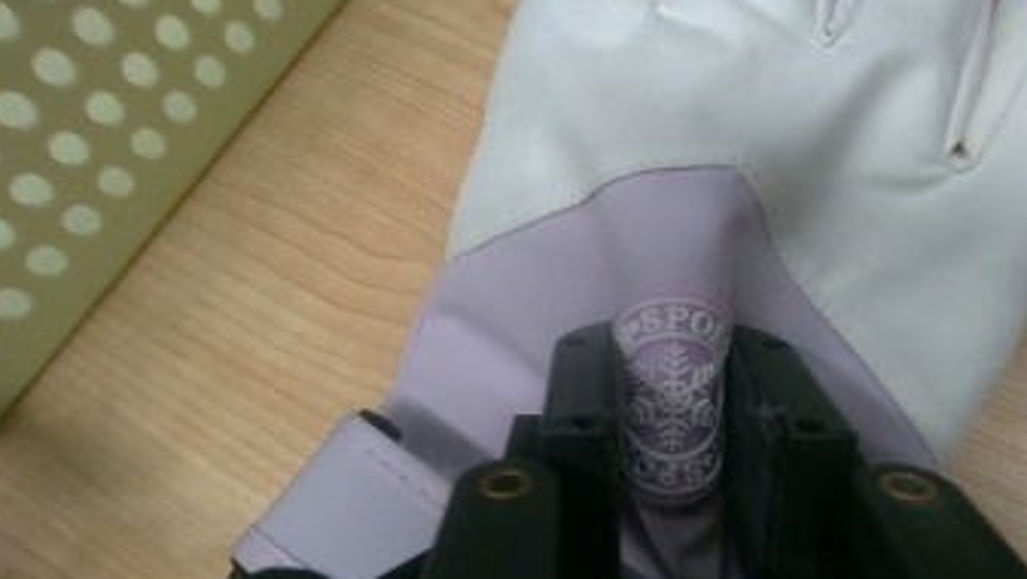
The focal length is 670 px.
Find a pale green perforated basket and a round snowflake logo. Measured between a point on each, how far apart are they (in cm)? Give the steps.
Pale green perforated basket: pixel (117, 77), depth ≈ 18.5 cm
Round snowflake logo: pixel (671, 330), depth ≈ 8.9 cm
Difference across the image ≈ 16.4 cm
Depth difference = 18.5 − 8.9 = 9.6 cm
Straight-line distance = √(difference across the image² + depth difference²) = √(16.4² + 9.6²) = 19.0 cm
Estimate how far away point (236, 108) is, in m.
0.22
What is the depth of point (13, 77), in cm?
16.5
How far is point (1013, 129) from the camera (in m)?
0.09
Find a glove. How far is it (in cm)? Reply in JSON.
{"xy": [790, 163], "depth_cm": 9.0}
